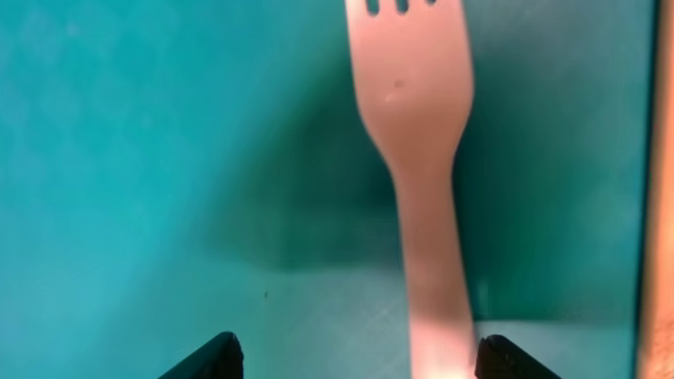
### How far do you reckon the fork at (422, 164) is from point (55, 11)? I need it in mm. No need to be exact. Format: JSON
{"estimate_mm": 108}

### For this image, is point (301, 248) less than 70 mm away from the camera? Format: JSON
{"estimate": false}

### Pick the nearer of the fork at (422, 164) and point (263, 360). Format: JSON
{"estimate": "fork at (422, 164)"}

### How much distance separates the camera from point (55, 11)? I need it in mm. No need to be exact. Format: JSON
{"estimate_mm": 120}

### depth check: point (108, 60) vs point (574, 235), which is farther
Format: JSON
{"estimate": "point (108, 60)"}

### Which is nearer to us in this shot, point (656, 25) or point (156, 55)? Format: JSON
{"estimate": "point (656, 25)"}

